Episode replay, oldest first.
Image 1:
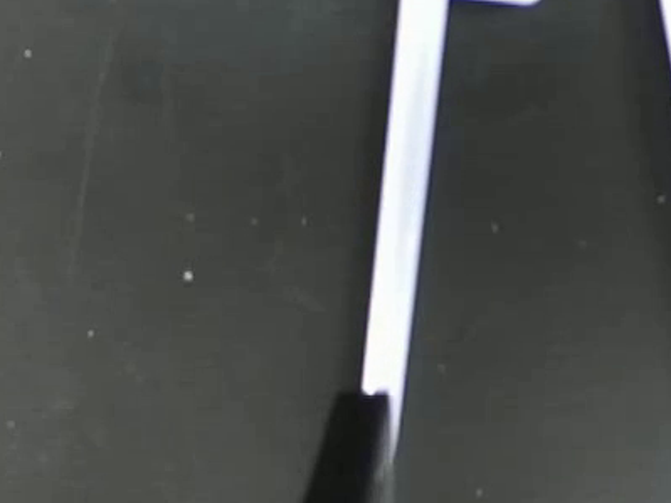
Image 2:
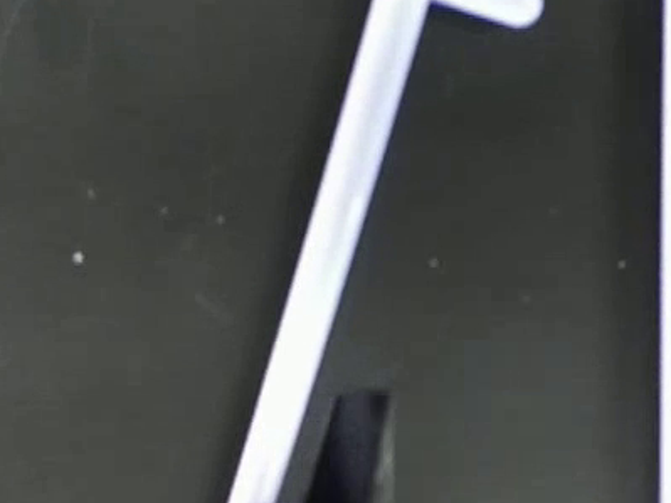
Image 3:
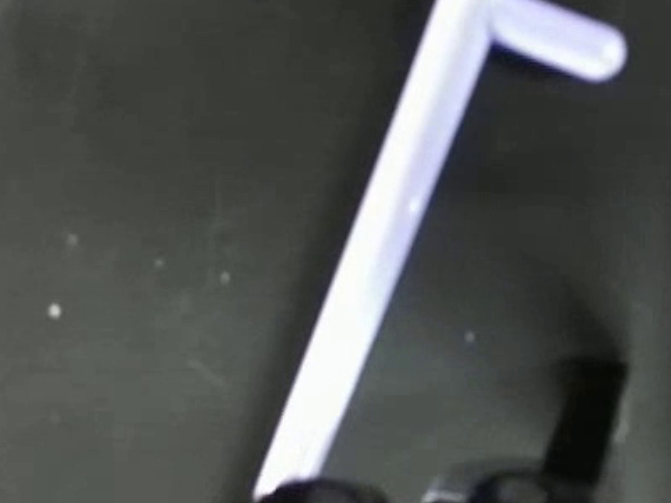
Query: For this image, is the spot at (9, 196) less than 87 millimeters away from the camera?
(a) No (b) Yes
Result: (a)
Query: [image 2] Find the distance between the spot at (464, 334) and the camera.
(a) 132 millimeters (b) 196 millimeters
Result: (b)
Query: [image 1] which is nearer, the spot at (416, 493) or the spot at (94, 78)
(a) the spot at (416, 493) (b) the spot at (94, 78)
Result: (b)
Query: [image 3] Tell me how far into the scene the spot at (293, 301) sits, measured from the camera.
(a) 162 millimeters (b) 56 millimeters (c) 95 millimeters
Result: (a)
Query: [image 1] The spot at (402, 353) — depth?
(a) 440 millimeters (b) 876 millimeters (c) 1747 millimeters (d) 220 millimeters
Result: (d)
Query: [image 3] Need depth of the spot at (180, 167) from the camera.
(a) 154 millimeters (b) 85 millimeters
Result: (a)
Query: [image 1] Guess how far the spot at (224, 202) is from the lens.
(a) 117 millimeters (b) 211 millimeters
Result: (b)
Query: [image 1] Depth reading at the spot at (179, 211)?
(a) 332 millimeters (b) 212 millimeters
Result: (b)
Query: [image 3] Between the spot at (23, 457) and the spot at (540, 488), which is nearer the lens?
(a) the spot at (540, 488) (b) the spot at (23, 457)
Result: (a)
